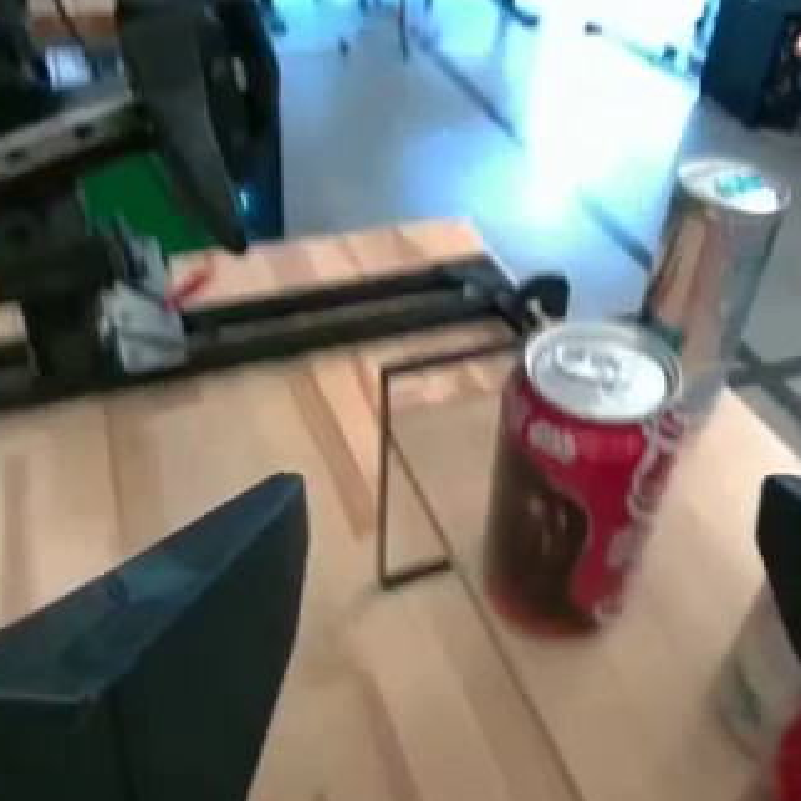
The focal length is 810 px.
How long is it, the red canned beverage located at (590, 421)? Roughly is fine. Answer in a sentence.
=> It measures roughly 5 in.
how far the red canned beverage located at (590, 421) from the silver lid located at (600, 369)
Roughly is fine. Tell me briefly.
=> ~1 in
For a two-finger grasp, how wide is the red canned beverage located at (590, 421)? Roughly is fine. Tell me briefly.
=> 2 in
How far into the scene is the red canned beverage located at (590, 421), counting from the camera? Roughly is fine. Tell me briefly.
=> About 10 in from the camera.
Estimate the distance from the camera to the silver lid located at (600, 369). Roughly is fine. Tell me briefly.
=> Maybe 11 in.
